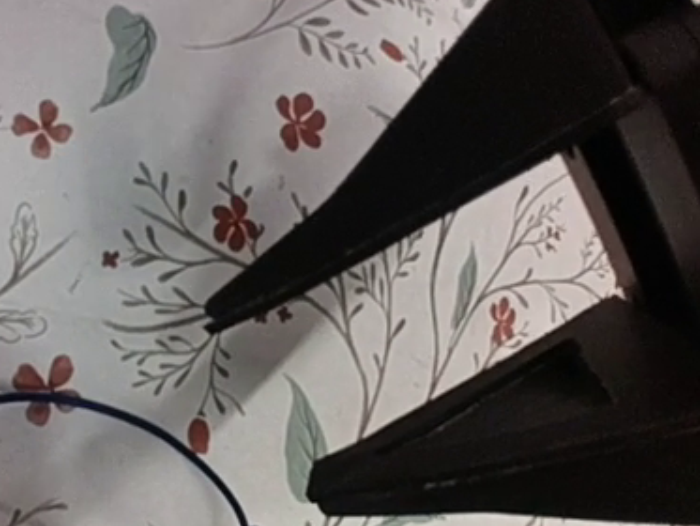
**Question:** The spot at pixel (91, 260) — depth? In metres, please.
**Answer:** ~0.125m.

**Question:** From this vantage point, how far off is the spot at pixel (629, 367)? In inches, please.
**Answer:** ~4.1in.

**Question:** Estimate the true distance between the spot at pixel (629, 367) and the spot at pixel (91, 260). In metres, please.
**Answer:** ~0.106m.

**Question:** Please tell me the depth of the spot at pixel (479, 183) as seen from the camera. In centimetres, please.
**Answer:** ~8.3cm.

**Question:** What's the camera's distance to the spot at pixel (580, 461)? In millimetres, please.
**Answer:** ~88mm.

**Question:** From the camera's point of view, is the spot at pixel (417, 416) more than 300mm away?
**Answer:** No.

